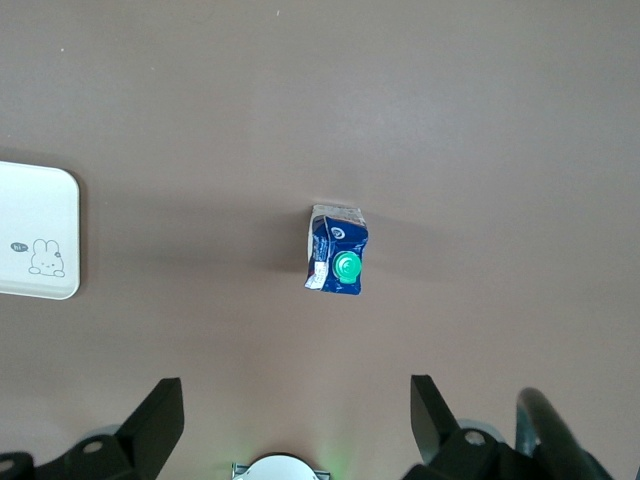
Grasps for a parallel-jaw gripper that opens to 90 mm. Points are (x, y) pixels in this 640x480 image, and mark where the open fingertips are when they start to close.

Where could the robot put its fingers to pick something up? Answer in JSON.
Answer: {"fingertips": [[306, 249], [369, 258]]}

